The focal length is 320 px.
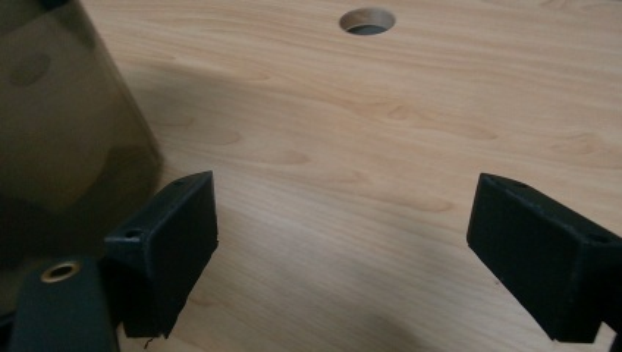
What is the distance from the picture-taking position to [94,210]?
15.7 centimetres

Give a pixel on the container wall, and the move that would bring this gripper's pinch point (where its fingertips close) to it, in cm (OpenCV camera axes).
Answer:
(66,147), offset (-11.8, -1.9, 2.9)

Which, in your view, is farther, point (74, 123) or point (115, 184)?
point (115, 184)

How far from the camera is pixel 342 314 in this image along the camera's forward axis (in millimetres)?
137

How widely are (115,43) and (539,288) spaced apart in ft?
1.234

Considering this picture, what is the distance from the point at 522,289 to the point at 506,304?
0.227 ft

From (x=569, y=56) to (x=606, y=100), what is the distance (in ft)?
0.156

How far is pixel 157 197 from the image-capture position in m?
0.081

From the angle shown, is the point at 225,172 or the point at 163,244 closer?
the point at 163,244

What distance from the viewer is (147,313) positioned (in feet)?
0.218

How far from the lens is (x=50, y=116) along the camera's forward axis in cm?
13.4

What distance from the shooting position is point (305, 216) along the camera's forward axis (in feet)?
0.553

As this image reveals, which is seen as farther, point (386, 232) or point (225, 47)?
point (225, 47)

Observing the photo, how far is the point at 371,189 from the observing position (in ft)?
0.571

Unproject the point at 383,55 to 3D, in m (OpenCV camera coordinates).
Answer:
(0.057, -0.094, 0.249)

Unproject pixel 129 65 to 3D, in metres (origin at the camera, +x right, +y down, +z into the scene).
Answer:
(-0.161, -0.098, 0.282)

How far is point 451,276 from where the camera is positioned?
0.464 ft

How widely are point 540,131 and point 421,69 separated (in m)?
0.088
